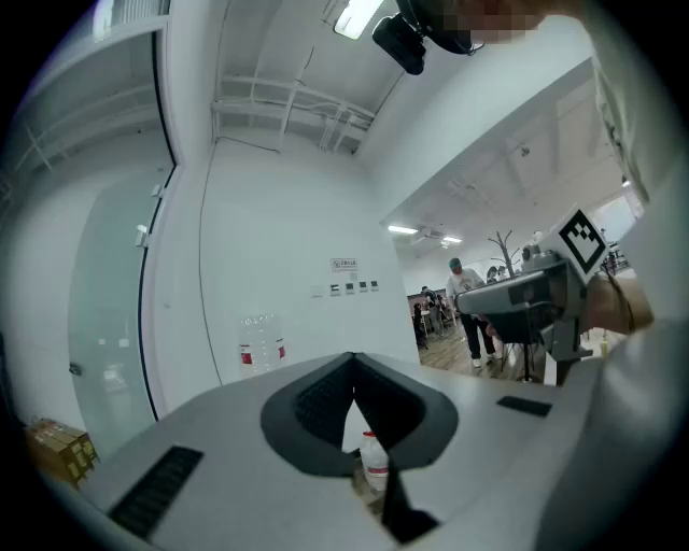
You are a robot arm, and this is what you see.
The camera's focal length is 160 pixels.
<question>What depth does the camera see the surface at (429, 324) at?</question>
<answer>approx. 451 centimeters</answer>
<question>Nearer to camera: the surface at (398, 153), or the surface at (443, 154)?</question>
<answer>the surface at (443, 154)</answer>
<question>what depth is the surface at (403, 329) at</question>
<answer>approx. 153 centimeters</answer>
